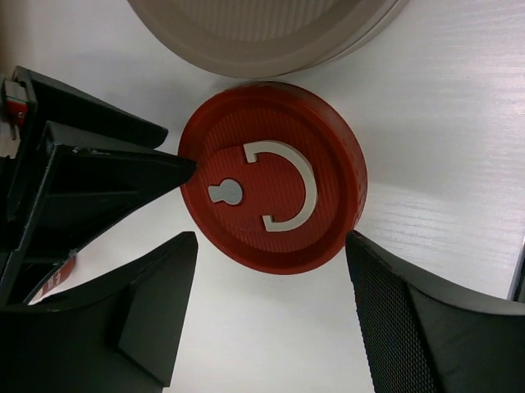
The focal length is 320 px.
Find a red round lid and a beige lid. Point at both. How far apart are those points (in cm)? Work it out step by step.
Red round lid: at (274, 194), depth ~ 18.3 cm
Beige lid: at (243, 38), depth ~ 11.3 cm
Difference in the image plane ~ 5.6 cm
Depth difference = 18.3 - 11.3 = 7.0 cm
Distance = sqrt(difference in the image plane**2 + depth difference**2) = sqrt(5.6**2 + 7.0**2) = 9.0 cm
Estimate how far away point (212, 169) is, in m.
0.194
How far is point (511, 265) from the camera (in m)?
0.159
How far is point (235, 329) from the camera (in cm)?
27.4
